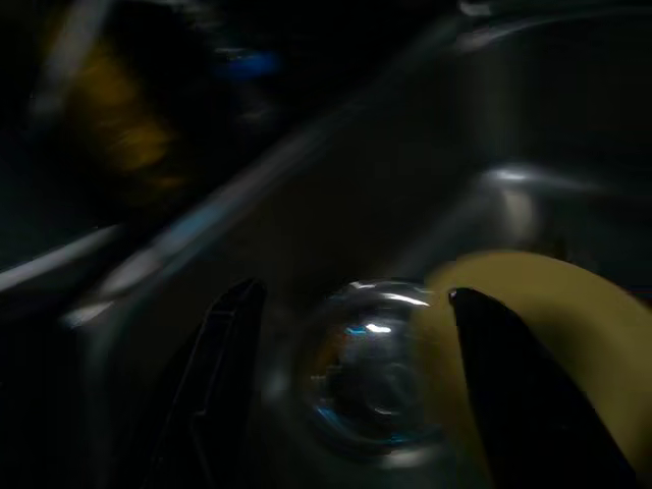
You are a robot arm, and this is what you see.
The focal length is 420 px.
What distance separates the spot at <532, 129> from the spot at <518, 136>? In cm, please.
1.6 cm
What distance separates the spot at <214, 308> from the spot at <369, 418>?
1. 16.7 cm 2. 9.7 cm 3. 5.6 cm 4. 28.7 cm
4
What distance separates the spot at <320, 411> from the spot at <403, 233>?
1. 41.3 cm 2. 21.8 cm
2
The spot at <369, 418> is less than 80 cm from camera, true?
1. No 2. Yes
2
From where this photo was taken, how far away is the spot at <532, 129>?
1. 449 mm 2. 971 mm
1
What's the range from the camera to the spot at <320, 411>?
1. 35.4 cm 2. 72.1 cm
1
